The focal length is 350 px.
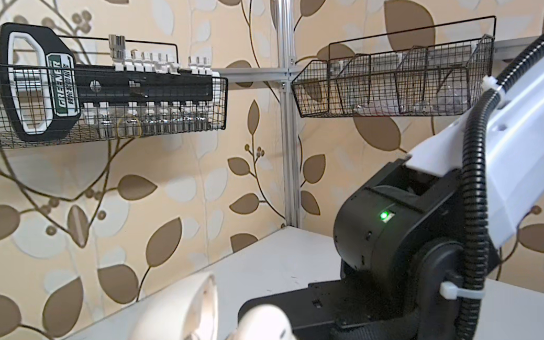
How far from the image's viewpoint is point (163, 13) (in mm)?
729

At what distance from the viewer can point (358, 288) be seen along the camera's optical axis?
224mm

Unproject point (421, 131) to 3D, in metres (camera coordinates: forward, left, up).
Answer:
(0.804, -0.333, 0.077)

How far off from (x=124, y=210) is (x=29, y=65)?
1.079 feet

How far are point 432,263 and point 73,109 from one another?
47.1cm

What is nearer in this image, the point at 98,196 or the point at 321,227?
the point at 98,196

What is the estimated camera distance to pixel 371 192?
23.5 cm

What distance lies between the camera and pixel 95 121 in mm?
493

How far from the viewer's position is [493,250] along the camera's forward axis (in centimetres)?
19.1

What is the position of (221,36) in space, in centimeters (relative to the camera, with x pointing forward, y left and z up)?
(84.3, 12.0, 28.6)

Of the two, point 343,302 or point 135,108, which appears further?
point 135,108

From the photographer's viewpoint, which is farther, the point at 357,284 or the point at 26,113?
the point at 26,113

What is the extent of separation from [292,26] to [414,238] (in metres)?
0.90

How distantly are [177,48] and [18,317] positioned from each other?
1.826 feet

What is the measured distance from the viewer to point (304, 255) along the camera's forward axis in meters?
0.84

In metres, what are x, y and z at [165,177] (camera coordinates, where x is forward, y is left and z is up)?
(0.757, 0.233, -0.018)

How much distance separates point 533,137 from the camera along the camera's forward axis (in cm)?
19.8

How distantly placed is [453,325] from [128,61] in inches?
19.88

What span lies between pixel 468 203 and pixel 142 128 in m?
0.48

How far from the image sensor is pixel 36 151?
572 mm

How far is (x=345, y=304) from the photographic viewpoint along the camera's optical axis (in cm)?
20.5

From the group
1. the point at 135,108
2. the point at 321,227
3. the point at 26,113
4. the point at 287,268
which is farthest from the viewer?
the point at 321,227

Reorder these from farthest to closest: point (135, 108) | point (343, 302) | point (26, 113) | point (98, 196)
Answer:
point (98, 196), point (135, 108), point (26, 113), point (343, 302)
